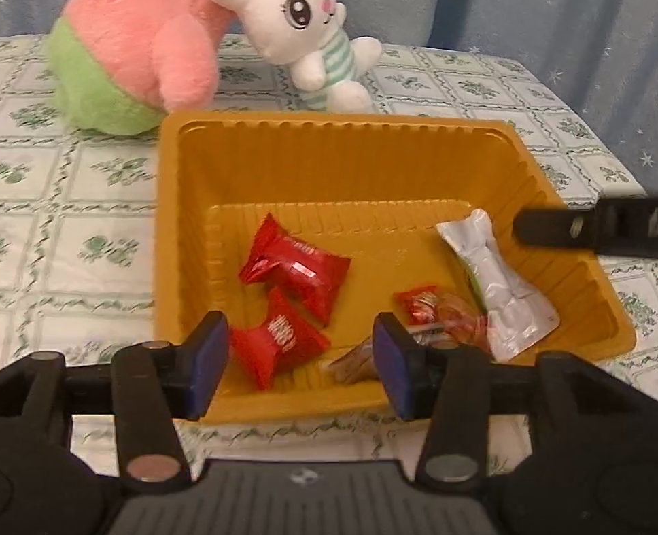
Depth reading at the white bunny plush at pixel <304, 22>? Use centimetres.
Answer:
39.6 centimetres or so.
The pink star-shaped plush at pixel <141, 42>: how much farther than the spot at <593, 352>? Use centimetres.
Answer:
by 7.3 centimetres
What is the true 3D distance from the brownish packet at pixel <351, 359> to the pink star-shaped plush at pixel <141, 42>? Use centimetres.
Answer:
About 27.2 centimetres apart.
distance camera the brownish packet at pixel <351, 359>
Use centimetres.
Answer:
Depth: 28.9 centimetres.
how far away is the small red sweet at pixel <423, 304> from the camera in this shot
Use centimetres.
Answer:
I'd say 31.9 centimetres.
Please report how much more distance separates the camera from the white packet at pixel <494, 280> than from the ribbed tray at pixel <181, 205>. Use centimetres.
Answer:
About 5.7 centimetres.
